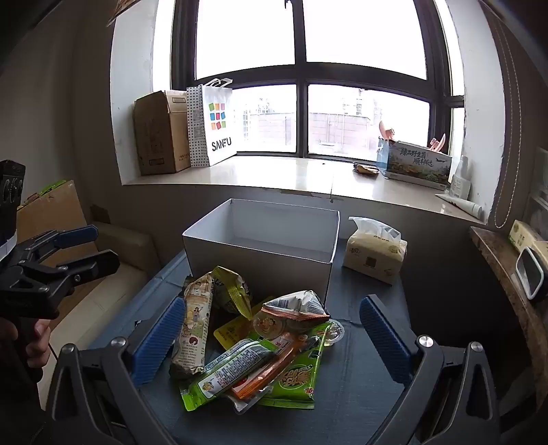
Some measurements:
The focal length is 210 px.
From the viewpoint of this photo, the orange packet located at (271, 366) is 239 millimeters away.
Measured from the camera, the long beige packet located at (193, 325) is 273 millimeters away.
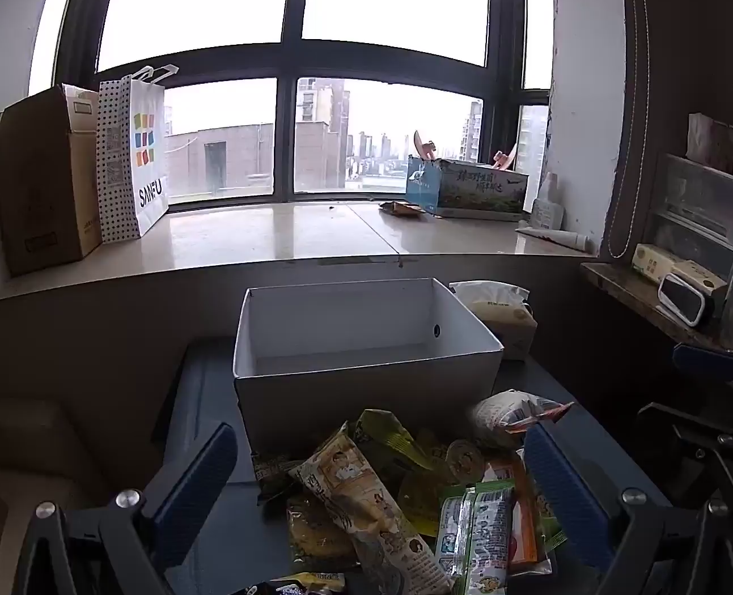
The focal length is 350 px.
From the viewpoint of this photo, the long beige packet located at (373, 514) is 230 millimeters away.
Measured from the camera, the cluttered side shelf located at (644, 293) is 592 millimeters away.
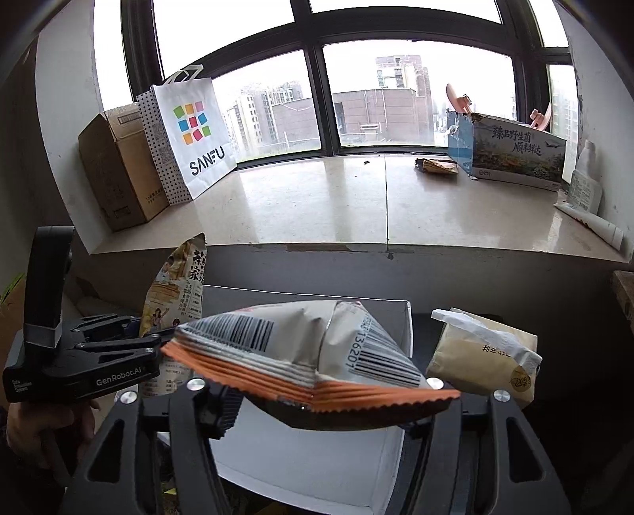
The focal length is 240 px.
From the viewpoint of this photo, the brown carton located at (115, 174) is 507 millimeters away.
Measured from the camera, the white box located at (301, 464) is 217 millimeters away.
